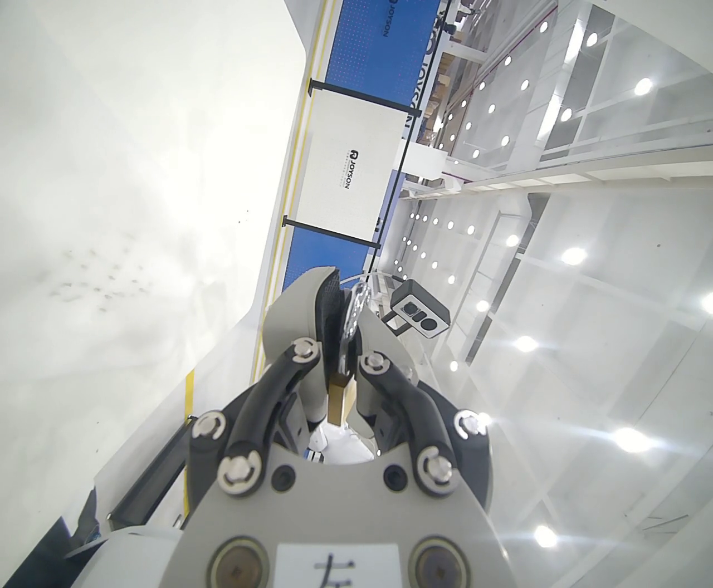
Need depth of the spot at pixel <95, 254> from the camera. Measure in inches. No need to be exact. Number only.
8
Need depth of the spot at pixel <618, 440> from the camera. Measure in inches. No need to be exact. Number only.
111
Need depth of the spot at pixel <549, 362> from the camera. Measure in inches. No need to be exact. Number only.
151
